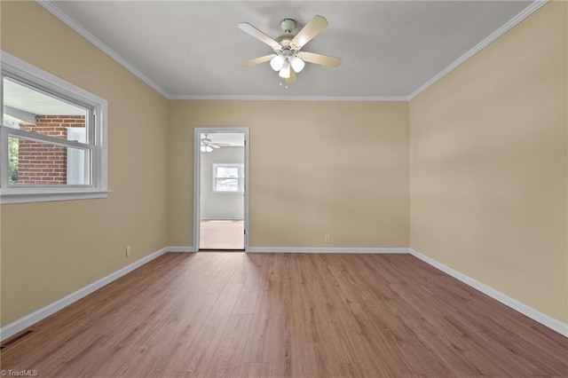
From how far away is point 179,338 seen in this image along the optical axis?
1.75m

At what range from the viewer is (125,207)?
9.88 feet

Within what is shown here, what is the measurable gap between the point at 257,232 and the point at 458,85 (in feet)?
11.4

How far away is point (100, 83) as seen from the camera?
2.58 m

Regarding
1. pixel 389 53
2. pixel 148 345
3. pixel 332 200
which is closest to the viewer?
pixel 148 345

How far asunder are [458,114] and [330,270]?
100 inches

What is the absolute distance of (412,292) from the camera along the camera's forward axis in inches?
100

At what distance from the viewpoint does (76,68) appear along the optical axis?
229cm

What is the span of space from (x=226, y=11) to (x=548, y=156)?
2978 mm

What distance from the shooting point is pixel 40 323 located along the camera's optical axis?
1916mm

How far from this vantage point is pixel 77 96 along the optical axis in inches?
90.8

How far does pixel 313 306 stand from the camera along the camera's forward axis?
7.32ft

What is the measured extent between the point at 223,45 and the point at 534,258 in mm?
3592

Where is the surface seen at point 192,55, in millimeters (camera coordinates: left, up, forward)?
(1076, 1564, 2779)

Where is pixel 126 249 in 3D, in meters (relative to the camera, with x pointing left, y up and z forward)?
(2.00, -0.77, 3.01)

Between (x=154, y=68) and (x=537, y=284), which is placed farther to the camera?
(x=154, y=68)

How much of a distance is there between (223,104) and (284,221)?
2.27 m

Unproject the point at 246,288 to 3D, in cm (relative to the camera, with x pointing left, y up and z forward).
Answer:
(42, -110, 262)

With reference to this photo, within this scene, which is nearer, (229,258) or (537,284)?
(537,284)

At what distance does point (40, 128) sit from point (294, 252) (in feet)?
11.2

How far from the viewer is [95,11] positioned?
2.09 m

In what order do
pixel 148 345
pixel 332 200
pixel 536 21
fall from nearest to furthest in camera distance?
pixel 148 345 → pixel 536 21 → pixel 332 200

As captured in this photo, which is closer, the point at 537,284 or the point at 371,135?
the point at 537,284
